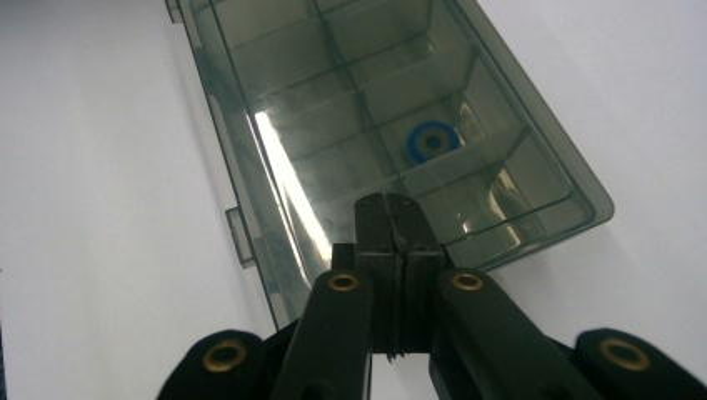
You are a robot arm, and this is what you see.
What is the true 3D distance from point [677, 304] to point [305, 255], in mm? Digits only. 180
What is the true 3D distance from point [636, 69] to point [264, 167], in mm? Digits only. 219
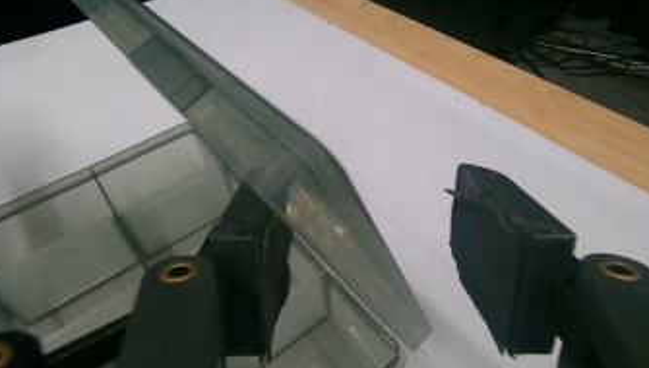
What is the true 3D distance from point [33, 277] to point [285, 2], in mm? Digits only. 398
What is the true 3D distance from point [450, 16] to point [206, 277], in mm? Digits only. 1512
